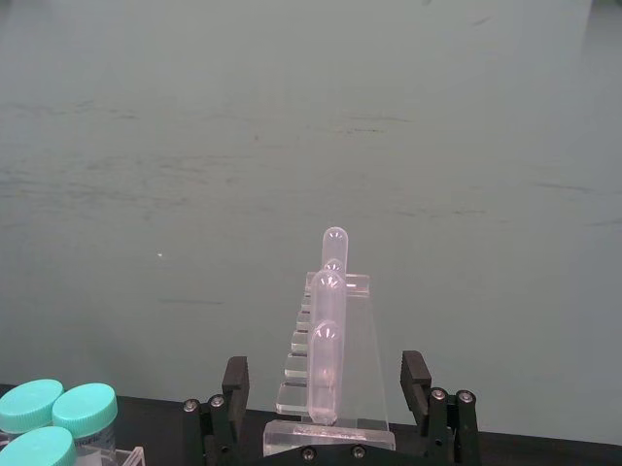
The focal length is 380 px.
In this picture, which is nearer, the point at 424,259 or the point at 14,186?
the point at 424,259

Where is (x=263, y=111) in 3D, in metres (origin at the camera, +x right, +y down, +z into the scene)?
(-0.066, -0.177, 0.551)

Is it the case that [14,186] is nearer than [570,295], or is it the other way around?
[570,295]

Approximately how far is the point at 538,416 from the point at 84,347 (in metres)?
0.836

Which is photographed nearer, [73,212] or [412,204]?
[412,204]

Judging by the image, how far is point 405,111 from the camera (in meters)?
0.538

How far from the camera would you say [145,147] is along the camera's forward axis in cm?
59.2

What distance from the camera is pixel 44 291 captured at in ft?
2.268

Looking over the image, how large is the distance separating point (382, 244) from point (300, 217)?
13.2 cm

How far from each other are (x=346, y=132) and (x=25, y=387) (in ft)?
1.495

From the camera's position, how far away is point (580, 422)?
0.654 meters

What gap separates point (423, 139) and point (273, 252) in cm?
28.5

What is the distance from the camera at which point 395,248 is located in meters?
0.589

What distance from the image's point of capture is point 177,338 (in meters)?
0.695

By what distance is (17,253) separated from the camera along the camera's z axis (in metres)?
0.673

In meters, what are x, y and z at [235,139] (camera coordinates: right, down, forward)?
(-0.110, -0.141, 0.569)

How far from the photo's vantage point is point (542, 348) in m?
0.613
